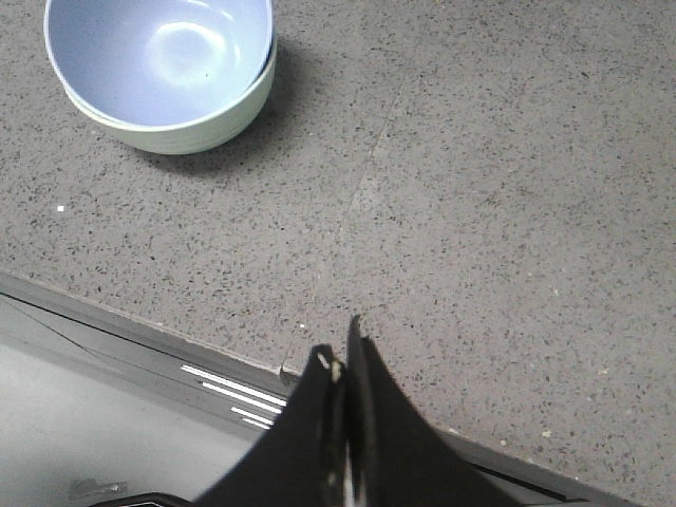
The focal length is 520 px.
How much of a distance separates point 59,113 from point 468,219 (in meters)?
0.292

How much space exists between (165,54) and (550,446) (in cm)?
33.8

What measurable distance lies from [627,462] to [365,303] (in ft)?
0.483

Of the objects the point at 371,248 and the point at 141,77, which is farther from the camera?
the point at 141,77

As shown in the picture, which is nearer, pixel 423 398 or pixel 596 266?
pixel 423 398

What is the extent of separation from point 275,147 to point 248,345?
13.5 centimetres

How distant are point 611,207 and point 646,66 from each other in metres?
0.126

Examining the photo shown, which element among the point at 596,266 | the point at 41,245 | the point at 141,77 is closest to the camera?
the point at 596,266

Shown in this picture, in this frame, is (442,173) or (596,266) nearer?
(596,266)

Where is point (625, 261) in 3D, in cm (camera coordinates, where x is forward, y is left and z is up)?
(29.5, -16.1, -1.1)

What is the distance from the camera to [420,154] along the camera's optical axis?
33.6 centimetres

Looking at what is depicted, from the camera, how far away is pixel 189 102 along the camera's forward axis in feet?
1.165

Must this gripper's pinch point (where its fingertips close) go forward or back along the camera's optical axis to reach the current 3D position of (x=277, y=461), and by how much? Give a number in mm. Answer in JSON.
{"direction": "back", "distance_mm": 46}

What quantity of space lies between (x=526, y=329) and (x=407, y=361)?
0.220ft

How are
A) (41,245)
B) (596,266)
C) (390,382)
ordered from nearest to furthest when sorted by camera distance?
1. (390,382)
2. (596,266)
3. (41,245)

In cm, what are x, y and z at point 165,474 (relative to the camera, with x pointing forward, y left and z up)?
(99.3, 33.6, -44.2)

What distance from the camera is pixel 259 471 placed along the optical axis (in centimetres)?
6.9

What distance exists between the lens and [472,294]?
0.290m

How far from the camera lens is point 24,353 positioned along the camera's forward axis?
1106 millimetres

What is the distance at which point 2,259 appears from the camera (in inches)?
12.49

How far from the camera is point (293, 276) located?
301 millimetres

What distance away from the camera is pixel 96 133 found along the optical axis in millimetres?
358

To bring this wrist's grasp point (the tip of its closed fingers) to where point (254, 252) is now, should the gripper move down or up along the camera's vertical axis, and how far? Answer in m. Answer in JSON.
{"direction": "up", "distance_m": 0.025}

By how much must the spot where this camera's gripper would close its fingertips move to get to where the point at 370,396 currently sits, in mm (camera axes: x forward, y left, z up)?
(-29, -4, 5)

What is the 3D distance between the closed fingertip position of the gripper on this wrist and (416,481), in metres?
0.052

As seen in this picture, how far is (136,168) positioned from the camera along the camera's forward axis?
341 mm

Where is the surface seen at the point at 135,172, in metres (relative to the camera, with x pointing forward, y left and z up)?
(0.340, 0.135, 0.046)
